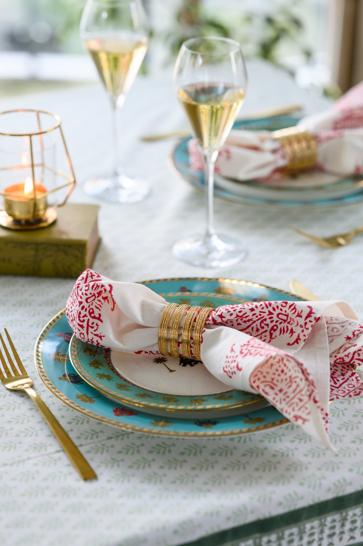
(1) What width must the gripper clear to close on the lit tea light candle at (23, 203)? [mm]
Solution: 45 mm
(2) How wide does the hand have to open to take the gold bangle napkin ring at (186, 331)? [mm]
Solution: 46 mm
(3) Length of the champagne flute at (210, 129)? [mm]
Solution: 237 mm
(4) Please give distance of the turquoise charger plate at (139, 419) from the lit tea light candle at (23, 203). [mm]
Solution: 326 mm
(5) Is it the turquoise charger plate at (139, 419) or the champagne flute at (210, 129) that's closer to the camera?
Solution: the turquoise charger plate
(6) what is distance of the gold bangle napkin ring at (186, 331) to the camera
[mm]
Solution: 737 mm
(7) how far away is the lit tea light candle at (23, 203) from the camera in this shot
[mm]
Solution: 912 mm
